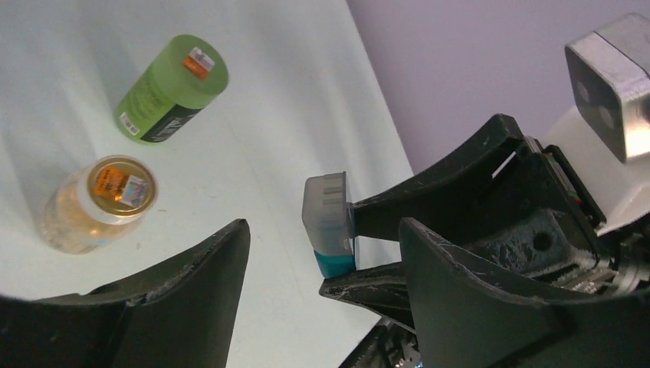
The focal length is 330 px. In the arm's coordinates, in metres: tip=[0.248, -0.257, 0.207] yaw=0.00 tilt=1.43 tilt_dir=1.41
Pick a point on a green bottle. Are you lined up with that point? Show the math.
Green bottle: pixel (183, 80)
Going straight down, the gripper lands at: (145, 285)
Gap right in the picture ≈ -0.045 m (measured in the arm's xy plane; from this camera angle, the point appears right of the landing spot)
Gap up in the picture ≈ 0.121 m
Picture right, in the arm's axes = (cos(yaw), sin(yaw)) = (cos(0.00), sin(0.00)) = (1.000, 0.000)
Picture up, in the arm's axes = (-sin(yaw), cos(yaw)) = (0.000, 1.000)
Move = gap right × picture right + gap up × picture up = -0.045 × (1.000, 0.000) + 0.121 × (0.000, 1.000) = (-0.045, 0.121) m
Goal = tip + move = (0.248, -0.257) + (-0.045, 0.121) = (0.203, -0.136) m
Length of the move = √((-0.045)² + 0.121²) = 0.129 m
Lined up (within 0.02 m)? 0.129 ≥ 0.02, so no
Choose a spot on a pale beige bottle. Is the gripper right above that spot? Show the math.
Pale beige bottle: pixel (98, 206)
Going straight down, the gripper lands at: (145, 285)
Gap right in the picture ≈ -0.066 m
Gap up in the picture ≈ 0.021 m
Picture right, in the arm's axes = (cos(yaw), sin(yaw)) = (cos(0.00), sin(0.00)) = (1.000, 0.000)
Picture up, in the arm's axes = (-sin(yaw), cos(yaw)) = (0.000, 1.000)
Move = gap right × picture right + gap up × picture up = -0.066 × (1.000, 0.000) + 0.021 × (0.000, 1.000) = (-0.066, 0.021) m
Goal = tip + move = (0.248, -0.257) + (-0.066, 0.021) = (0.182, -0.236) m
Length of the move = √((-0.066)² + 0.021²) = 0.069 m
Lined up (within 0.02 m)? 0.069 ≥ 0.02, so no
